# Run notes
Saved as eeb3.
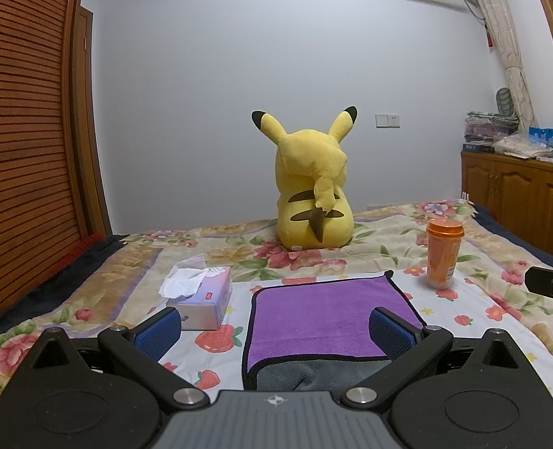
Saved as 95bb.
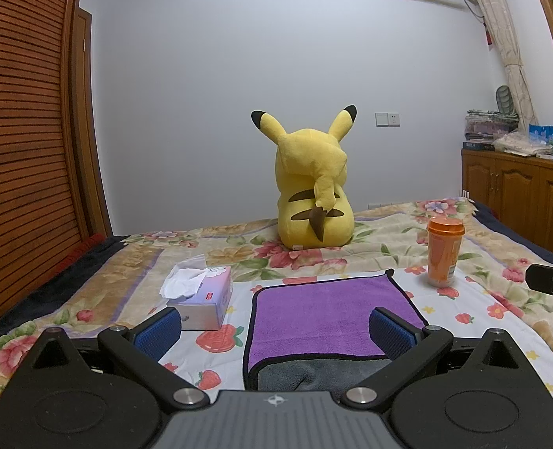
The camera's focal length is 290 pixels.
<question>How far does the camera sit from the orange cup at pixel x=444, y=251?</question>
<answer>0.499 m</answer>
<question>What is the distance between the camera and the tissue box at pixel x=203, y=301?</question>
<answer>0.461 m</answer>
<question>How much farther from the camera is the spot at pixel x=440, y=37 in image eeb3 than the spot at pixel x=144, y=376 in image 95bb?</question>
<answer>1.467 m</answer>
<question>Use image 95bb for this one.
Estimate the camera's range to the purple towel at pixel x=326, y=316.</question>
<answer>0.474 m</answer>
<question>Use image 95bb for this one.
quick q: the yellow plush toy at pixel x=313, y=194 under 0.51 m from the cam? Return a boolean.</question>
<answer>false</answer>
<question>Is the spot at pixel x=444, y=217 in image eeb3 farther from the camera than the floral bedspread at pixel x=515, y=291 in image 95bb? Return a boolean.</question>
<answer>true</answer>
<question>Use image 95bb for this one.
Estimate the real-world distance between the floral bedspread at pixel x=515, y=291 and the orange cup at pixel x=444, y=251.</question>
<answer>0.215 m</answer>
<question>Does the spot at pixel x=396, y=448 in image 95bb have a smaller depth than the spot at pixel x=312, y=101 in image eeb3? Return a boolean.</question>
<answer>true</answer>
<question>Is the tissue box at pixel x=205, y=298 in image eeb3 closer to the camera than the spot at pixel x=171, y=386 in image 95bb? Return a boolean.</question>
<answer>false</answer>
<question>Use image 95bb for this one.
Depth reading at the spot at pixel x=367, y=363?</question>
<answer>0.336 m</answer>
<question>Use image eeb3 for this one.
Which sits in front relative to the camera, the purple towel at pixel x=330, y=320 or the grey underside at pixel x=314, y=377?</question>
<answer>the grey underside</answer>
